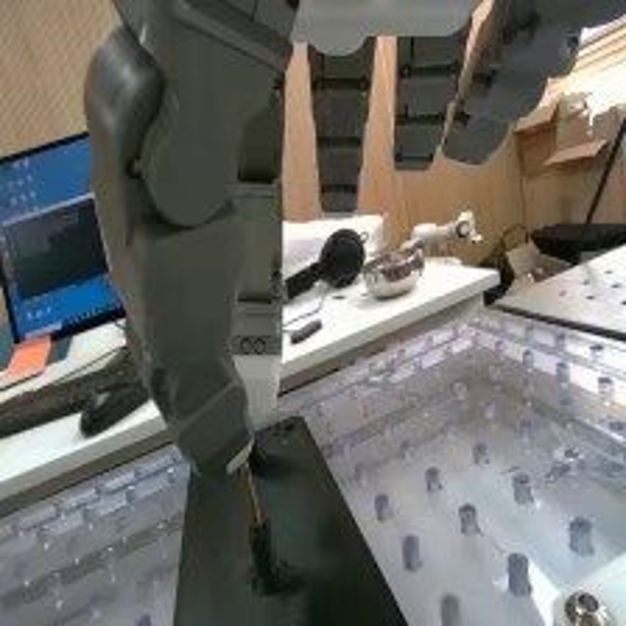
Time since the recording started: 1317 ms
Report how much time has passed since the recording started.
1317 ms have passed since the recording started.

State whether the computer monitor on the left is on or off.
Switched on

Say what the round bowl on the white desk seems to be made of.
It seems to be made of shiny metal.

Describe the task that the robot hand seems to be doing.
The robot hand seems to be placing a thin rod into, or pulling it out of, a holder on a black base.

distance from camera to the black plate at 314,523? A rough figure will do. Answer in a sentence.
It's 150 mm away.

